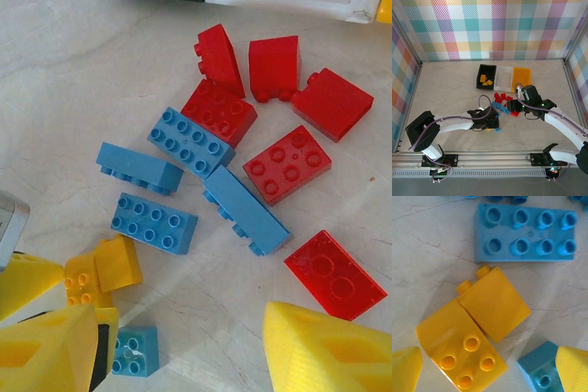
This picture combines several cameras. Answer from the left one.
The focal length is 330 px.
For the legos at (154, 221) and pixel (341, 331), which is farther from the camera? The legos at (154, 221) is deeper.
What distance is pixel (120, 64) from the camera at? It's 30.7 cm away.
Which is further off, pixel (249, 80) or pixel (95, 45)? Pixel (95, 45) is further away.
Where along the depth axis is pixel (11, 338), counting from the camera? The camera is 6.7 cm from pixel (11, 338).
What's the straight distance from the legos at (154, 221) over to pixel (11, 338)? Straight line: 17.7 cm.
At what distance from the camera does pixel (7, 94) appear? About 36.4 cm.
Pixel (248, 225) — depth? Close to 20.7 cm.
